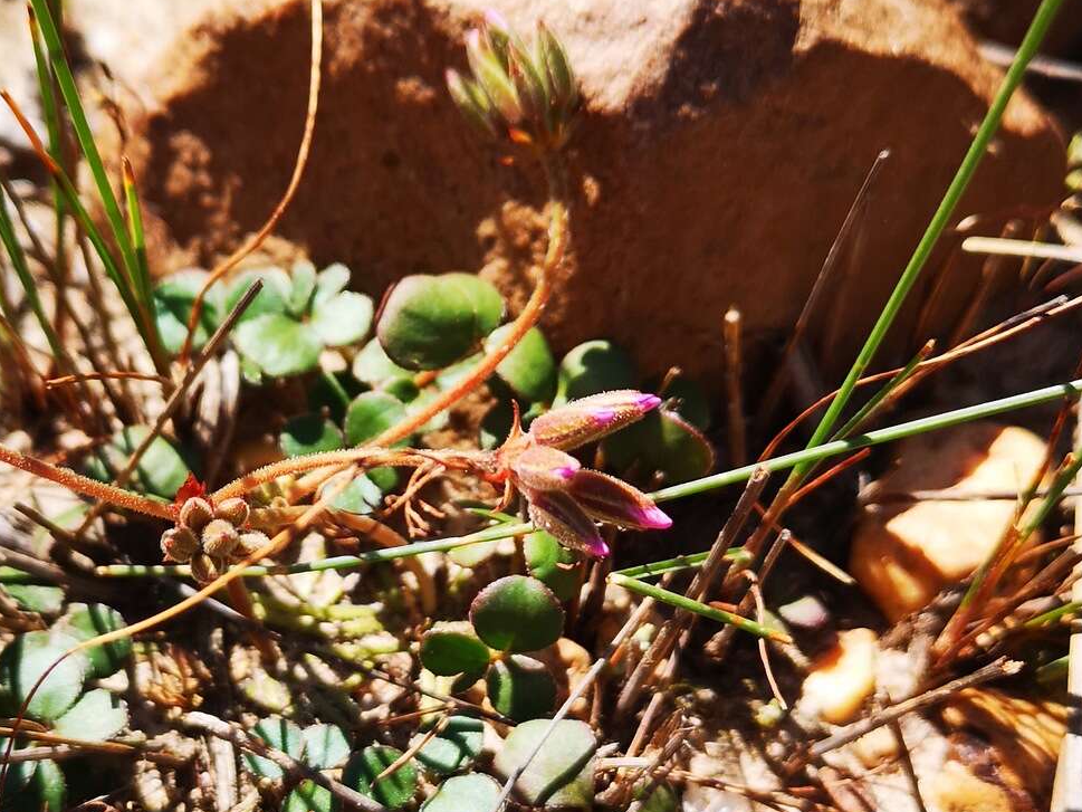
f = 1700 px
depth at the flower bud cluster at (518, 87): 230 millimeters
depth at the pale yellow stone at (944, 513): 256 millimeters
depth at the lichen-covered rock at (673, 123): 251 millimeters
